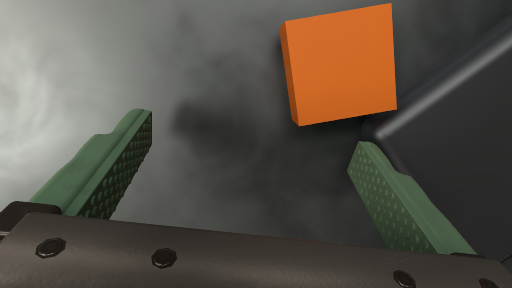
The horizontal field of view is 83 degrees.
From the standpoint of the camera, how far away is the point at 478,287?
6.4 centimetres

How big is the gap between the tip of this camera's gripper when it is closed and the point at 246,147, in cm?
1.9

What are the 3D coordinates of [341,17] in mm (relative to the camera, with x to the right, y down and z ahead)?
(40, -59, 135)

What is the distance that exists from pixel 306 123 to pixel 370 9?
60 mm

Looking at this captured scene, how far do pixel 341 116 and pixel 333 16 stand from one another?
0.047 metres

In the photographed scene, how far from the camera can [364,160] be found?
14.3 centimetres

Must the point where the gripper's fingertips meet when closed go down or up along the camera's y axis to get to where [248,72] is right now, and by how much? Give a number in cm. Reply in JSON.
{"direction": "up", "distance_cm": 3.9}

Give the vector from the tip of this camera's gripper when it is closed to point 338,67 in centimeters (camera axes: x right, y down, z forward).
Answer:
(4.0, -3.6, -1.2)

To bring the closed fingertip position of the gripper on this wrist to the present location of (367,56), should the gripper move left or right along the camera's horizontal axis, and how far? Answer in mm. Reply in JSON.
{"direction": "right", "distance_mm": 54}

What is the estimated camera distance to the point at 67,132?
6.44 inches

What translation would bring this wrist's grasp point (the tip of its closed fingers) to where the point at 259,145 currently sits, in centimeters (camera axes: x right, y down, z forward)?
(0.2, 0.2, 1.8)

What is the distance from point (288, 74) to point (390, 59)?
50 mm

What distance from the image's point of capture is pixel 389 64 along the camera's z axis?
0.463 ft

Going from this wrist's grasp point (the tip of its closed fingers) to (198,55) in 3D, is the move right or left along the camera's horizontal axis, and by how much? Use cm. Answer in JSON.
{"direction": "left", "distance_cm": 3.1}

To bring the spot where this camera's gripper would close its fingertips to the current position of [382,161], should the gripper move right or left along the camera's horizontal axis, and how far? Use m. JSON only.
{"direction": "right", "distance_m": 0.059}

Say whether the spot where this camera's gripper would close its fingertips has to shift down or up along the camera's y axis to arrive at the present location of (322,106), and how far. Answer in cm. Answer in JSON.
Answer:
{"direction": "up", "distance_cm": 1.8}

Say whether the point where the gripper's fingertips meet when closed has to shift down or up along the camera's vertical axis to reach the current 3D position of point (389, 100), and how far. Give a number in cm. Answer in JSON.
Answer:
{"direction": "up", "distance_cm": 2.1}

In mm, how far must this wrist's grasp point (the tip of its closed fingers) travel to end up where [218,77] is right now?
42

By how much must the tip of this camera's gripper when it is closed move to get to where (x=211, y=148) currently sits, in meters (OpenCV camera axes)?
(-0.026, 0.003, 0.017)

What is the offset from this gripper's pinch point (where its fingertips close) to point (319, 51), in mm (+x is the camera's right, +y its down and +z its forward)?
(30, -43, -15)
